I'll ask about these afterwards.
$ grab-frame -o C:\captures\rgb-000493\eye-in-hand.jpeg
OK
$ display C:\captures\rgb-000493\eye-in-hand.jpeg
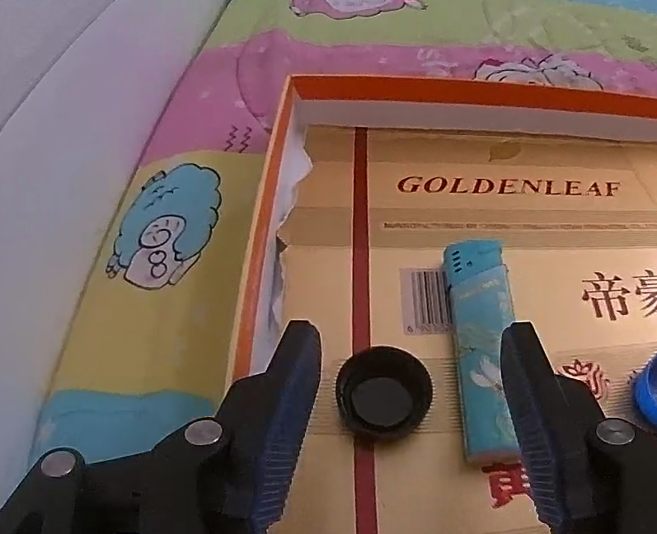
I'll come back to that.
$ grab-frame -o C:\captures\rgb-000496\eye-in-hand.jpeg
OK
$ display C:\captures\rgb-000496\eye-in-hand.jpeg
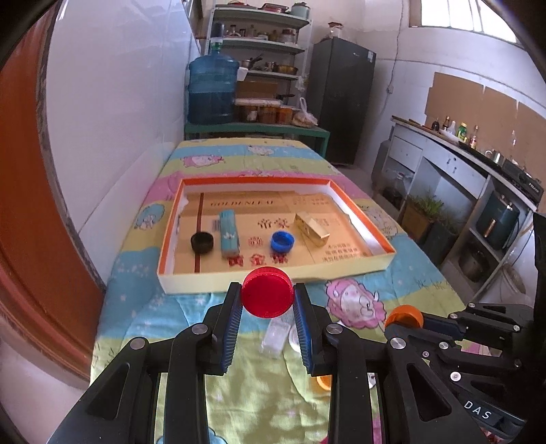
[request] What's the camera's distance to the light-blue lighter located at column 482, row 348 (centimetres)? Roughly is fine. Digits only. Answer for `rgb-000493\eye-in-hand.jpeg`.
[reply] 16
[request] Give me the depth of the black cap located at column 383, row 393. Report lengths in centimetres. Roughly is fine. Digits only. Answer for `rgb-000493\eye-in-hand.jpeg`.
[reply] 16
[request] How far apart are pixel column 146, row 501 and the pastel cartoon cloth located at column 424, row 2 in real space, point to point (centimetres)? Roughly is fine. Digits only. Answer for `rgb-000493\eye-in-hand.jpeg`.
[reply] 41
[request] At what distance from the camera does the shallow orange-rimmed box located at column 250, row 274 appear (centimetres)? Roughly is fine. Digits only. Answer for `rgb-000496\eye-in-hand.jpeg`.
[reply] 12
